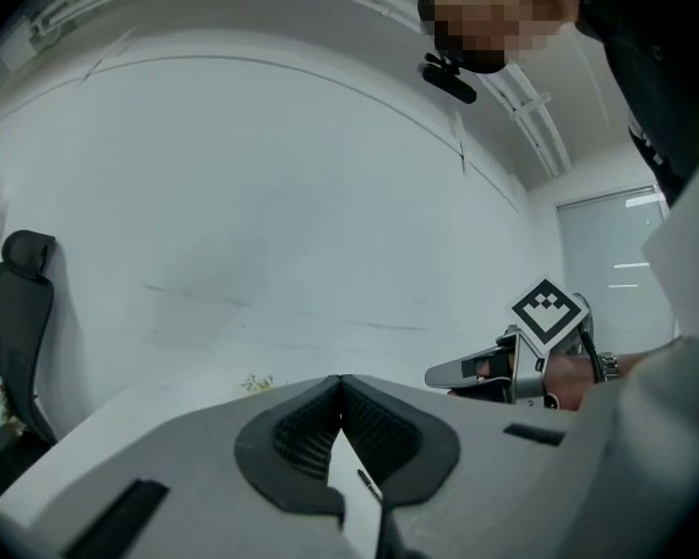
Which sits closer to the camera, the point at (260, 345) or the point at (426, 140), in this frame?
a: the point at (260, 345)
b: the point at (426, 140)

a

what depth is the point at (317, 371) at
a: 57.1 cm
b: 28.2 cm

a

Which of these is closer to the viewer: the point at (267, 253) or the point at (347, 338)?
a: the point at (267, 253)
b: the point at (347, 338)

a

